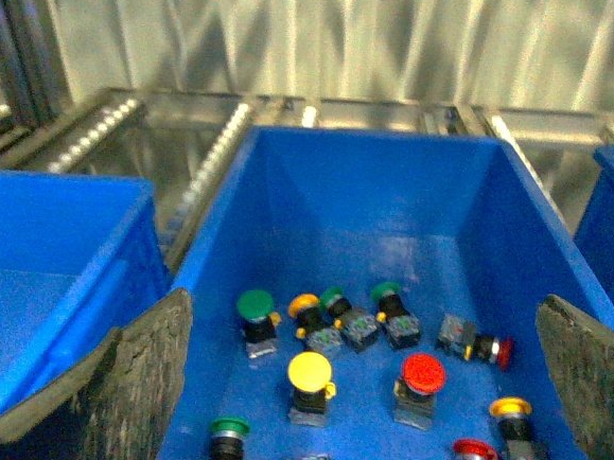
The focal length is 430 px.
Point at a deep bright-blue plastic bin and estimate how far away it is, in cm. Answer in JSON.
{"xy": [233, 217], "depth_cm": 46.5}
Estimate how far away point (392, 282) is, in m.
0.575
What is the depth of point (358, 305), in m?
0.544
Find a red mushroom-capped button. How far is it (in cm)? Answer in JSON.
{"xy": [421, 374], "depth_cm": 40.3}
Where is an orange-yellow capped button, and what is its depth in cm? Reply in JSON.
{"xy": [303, 304], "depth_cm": 51.8}
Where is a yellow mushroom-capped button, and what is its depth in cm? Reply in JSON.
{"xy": [310, 372], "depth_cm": 40.3}
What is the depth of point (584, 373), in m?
0.086
